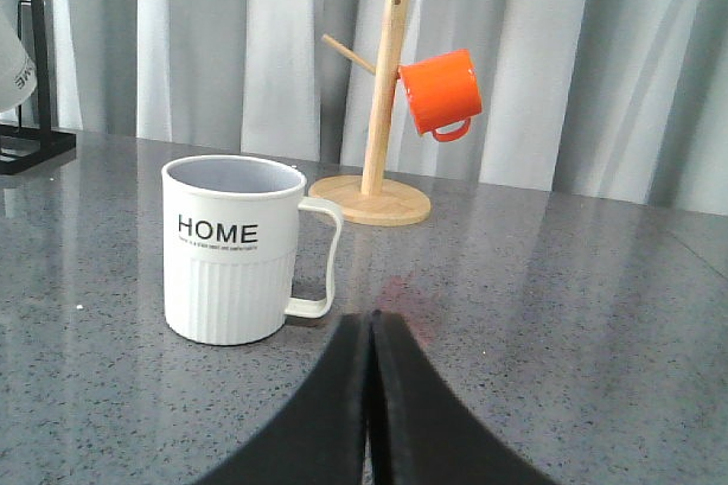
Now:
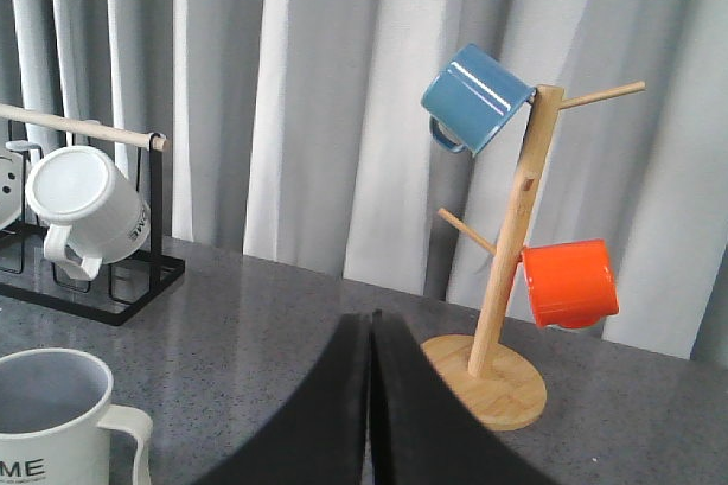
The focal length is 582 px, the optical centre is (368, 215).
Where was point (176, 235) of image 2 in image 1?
[63, 124]
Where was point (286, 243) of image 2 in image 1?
[180, 123]
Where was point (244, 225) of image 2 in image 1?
[136, 111]
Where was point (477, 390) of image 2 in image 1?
[369, 201]
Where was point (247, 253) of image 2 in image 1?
[140, 136]
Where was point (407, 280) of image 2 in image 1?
[302, 147]
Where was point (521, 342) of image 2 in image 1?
[408, 181]
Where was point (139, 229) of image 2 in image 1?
[25, 77]
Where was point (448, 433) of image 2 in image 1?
on the gripper
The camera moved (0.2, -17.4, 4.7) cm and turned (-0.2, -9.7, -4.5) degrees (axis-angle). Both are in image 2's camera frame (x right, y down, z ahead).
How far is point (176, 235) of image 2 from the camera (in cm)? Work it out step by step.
In image 1: (63, 124)
Lens distortion: small
Corrected for the turn = (63, 124) rotated by (0.2, 9.7, 4.5) degrees = (187, 110)
Shift in y = 110 − 235 = -125 px
Pixels from centre = 110 − 215 = -105 px
Depth = (focal length × move down − pixels from centre × move ahead) / shift = (582 × (-17.4) − (-105) × 4.7) / (-125) = (-10126.8 − (-493.5)) / (-125) = -9633.3 / (-125) = 77.1 cm
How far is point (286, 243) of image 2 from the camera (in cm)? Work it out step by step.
In image 1: (180, 123)
Lens distortion: small
Corrected for the turn = (180, 123) rotated by (0.2, 9.7, 4.5) degrees = (291, 114)
Shift in y = 114 − 243 = -129 px
Pixels from centre = 114 − 215 = -101 px
Depth = (focal length × move down − pixels from centre × move ahead) / shift = (582 × (-17.4) − (-101) × 4.7) / (-129) = (-10126.8 − (-474.7)) / (-129) = -9652.1 / (-129) = 74.8 cm
